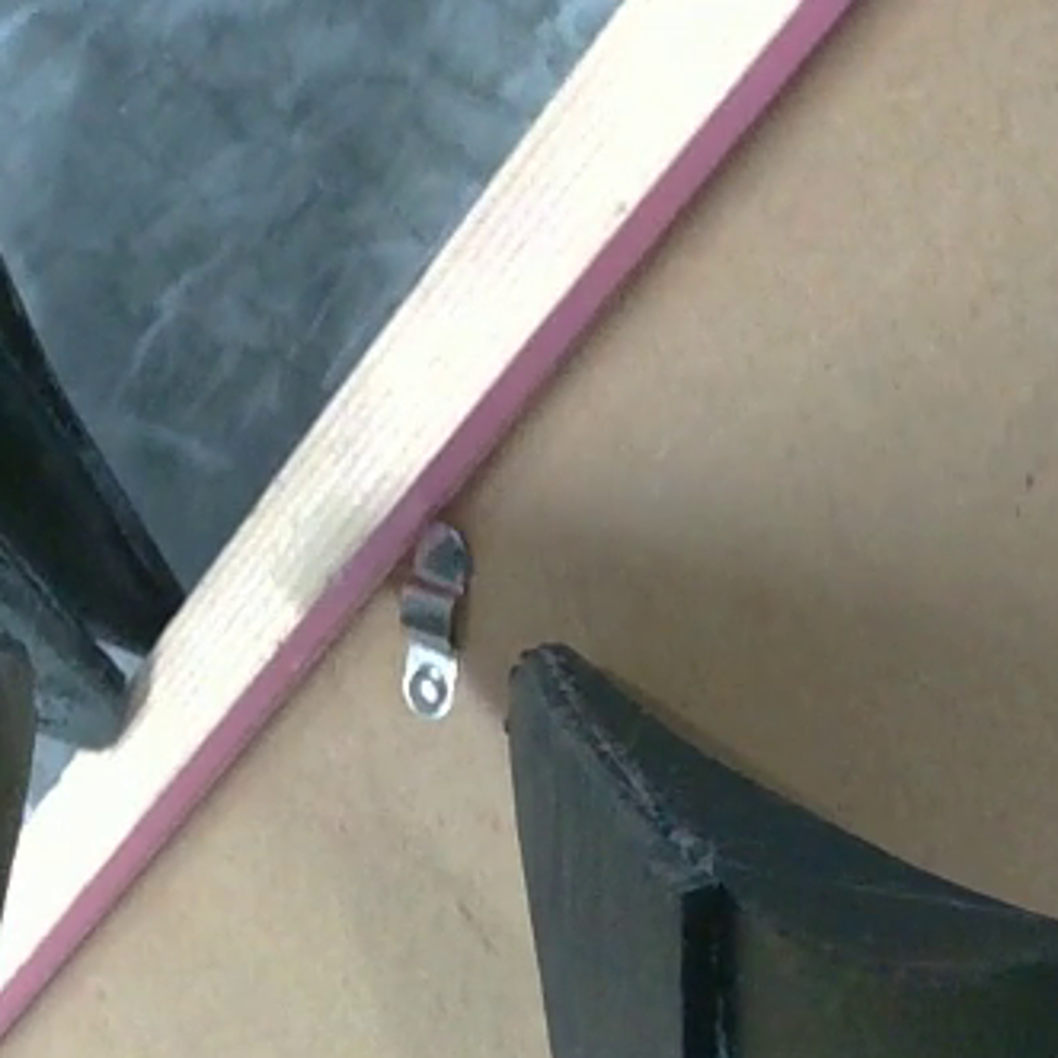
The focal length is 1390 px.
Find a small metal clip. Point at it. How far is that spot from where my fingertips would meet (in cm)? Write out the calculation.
Where the fingertips would meet: at (272, 673), depth ≈ 14.9 cm
Small metal clip: at (429, 634), depth ≈ 16.6 cm
Forward = object depth - fingertip depth = 16.6 - 14.9 = 1.7 cm
Right of the fingertips ≈ 1.8 cm
Down from the fingertips ≈ -0.2 cm
Straight-line distance = sqrt(forward^2 + right^2 + down^2) = sqrt(1.7^2 + 1.8^2 + (-0.2)^2) = 2.5 cm
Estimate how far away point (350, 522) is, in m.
0.163
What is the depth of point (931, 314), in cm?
12.6
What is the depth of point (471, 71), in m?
0.169
